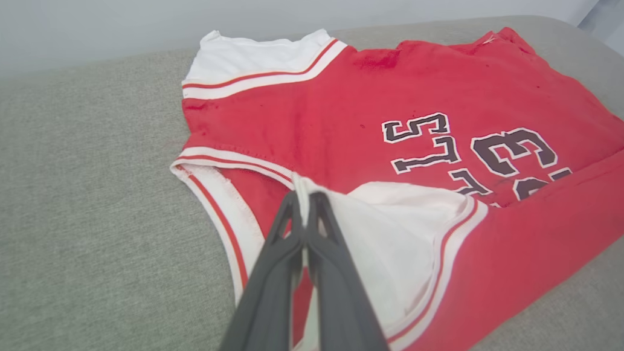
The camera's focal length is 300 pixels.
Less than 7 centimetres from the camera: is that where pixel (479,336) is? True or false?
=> false
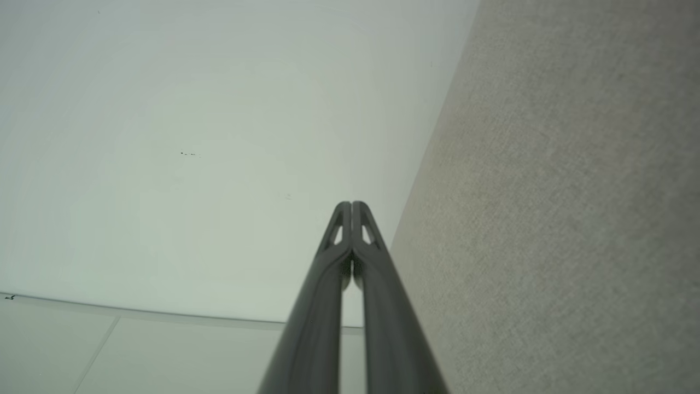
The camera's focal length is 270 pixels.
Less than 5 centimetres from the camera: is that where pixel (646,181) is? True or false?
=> false
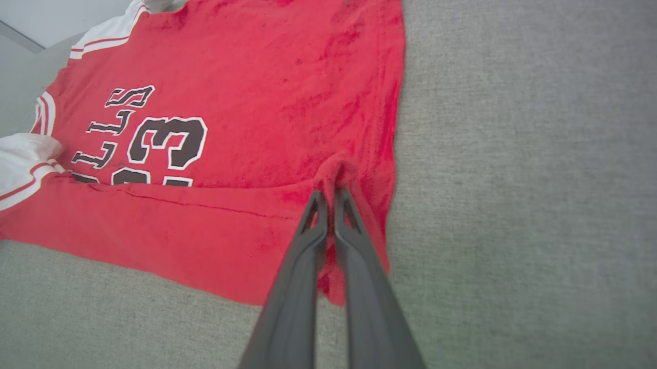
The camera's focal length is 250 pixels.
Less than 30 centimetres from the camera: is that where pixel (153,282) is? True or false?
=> true
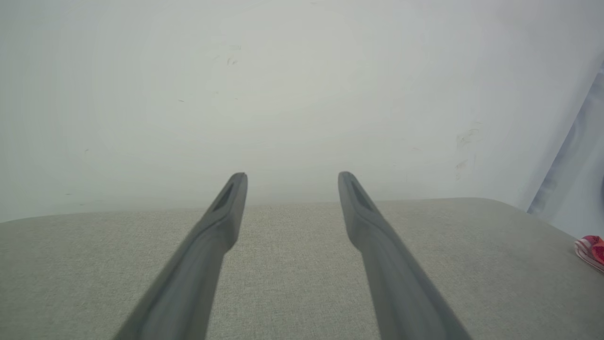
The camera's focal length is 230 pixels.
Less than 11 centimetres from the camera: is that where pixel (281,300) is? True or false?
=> false
